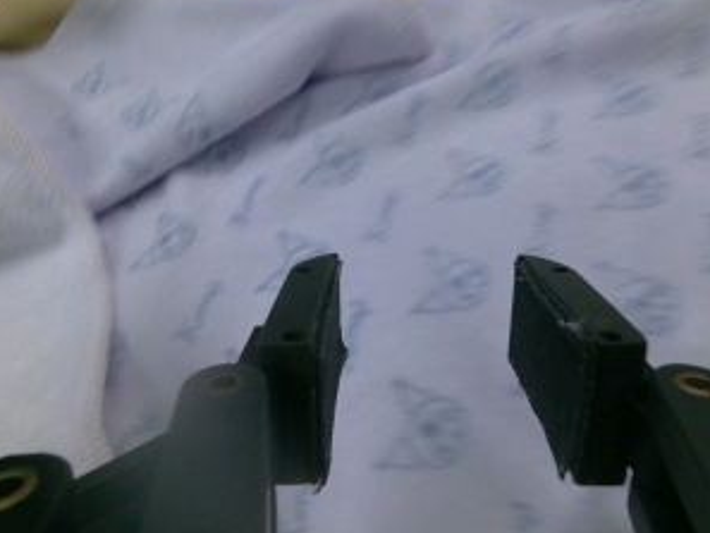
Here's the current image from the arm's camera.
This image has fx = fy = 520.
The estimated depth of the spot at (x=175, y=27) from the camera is 299 millimeters.
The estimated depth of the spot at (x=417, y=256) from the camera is 196 millimeters.
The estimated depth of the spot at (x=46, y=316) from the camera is 213 millimeters.
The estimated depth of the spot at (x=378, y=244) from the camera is 203 millimeters.
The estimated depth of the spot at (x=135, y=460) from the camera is 64 millimeters.
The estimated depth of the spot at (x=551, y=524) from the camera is 138 millimeters.
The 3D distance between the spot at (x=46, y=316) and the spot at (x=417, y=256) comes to 150 millimeters.
